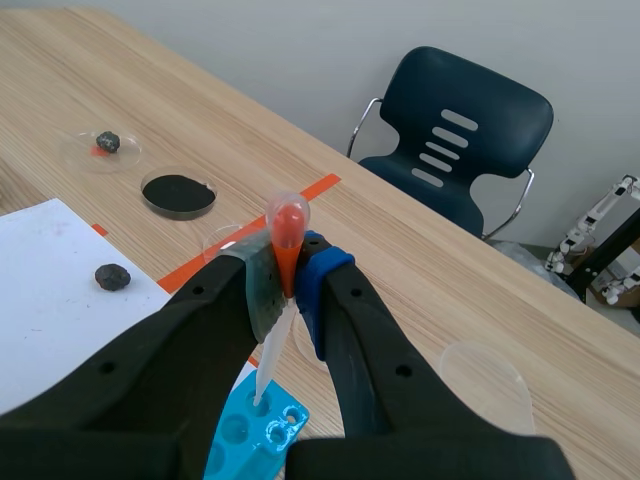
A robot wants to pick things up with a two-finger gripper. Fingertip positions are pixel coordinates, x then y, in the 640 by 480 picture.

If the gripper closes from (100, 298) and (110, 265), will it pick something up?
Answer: Yes

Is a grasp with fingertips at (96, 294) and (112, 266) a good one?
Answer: Yes

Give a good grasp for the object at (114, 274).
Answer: [[77, 274], [151, 278]]

